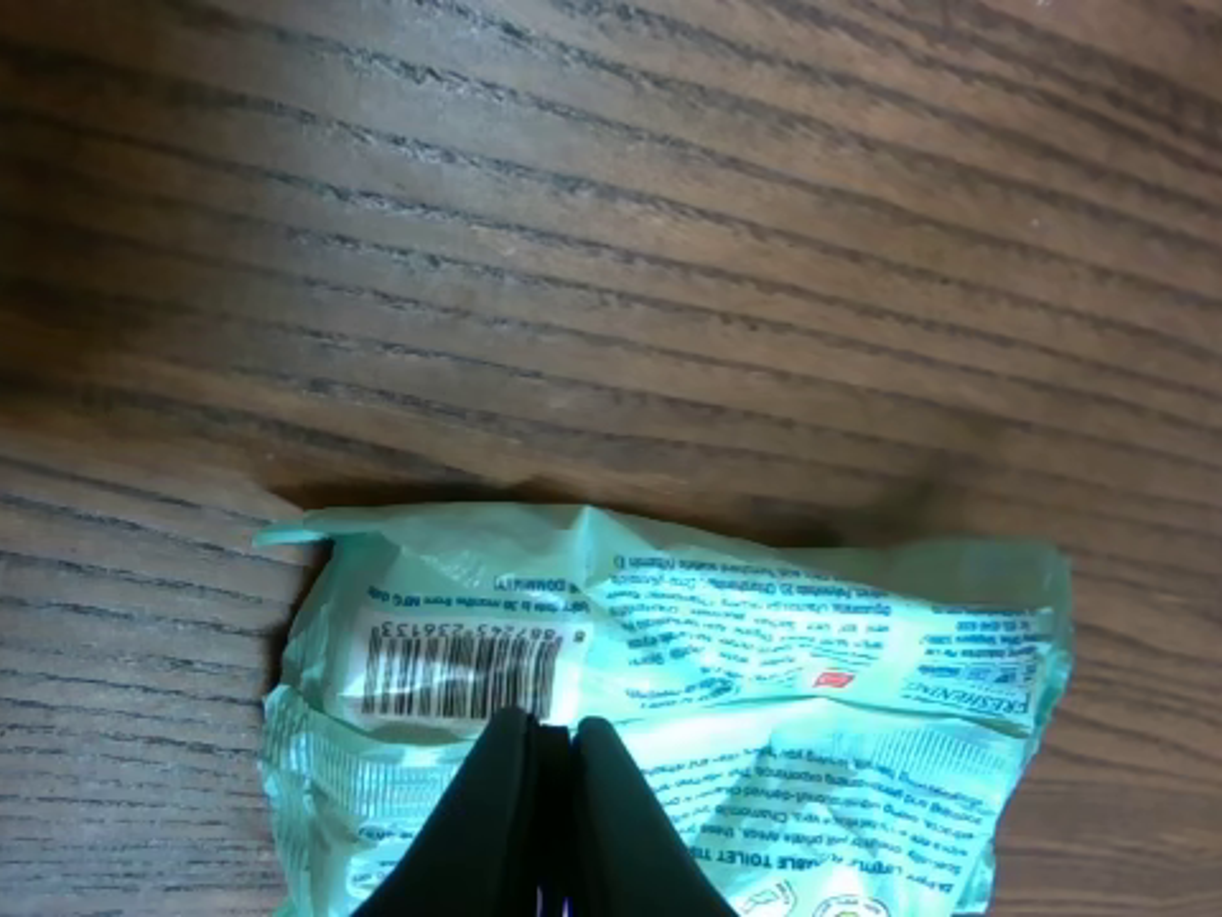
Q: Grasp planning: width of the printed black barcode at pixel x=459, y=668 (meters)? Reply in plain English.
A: In reality, the printed black barcode at pixel x=459, y=668 is 0.011 meters wide.
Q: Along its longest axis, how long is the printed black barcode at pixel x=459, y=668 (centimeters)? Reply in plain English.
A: Tip to tip, the printed black barcode at pixel x=459, y=668 measures about 2.4 centimeters.
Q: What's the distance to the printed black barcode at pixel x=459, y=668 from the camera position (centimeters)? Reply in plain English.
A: Measured from the camera, the printed black barcode at pixel x=459, y=668 is 10.5 centimeters away.
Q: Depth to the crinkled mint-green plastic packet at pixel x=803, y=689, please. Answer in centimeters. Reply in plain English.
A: The crinkled mint-green plastic packet at pixel x=803, y=689 has a depth from the camera of 12.5 centimeters.
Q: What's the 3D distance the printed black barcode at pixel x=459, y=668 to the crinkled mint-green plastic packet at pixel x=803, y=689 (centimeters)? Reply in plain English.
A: The 3D distance between the printed black barcode at pixel x=459, y=668 and the crinkled mint-green plastic packet at pixel x=803, y=689 comes to 5.4 centimeters.
